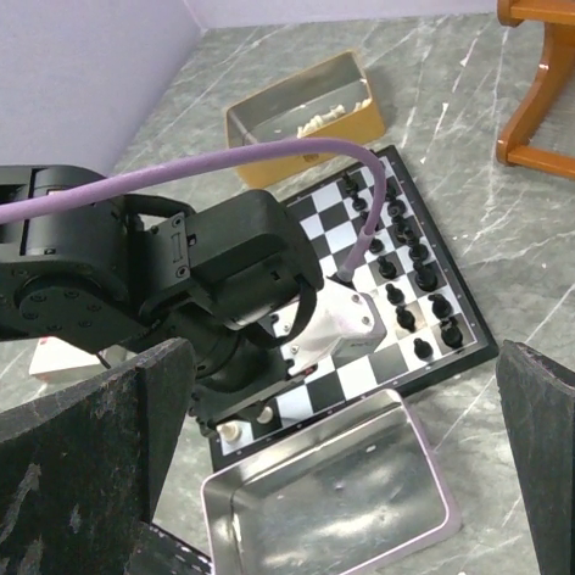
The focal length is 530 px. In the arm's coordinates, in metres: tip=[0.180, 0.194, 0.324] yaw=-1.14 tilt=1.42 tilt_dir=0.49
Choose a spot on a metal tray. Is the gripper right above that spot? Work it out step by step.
Metal tray: at (330, 504)
Going straight down, the gripper lands at: (501, 515)
Gap right in the picture ≈ -0.140 m
Gap up in the picture ≈ 0.014 m
Picture right, in the arm's axes = (cos(yaw), sin(yaw)) = (cos(-1.14), sin(-1.14)) = (0.418, -0.909)
Picture up, in the arm's axes = (-sin(yaw), cos(yaw)) = (0.909, 0.418)
Move = gap right · picture right + gap up · picture up = -0.140 · (0.418, -0.909) + 0.014 · (0.909, 0.418) = (-0.046, 0.133) m
Target = tip + move = (0.180, 0.194) + (-0.046, 0.133) = (0.134, 0.327) m
Distance to move = √((-0.046)² + 0.133²) = 0.141 m
Lined up (within 0.02 m)? 0.141 ≥ 0.02, so no
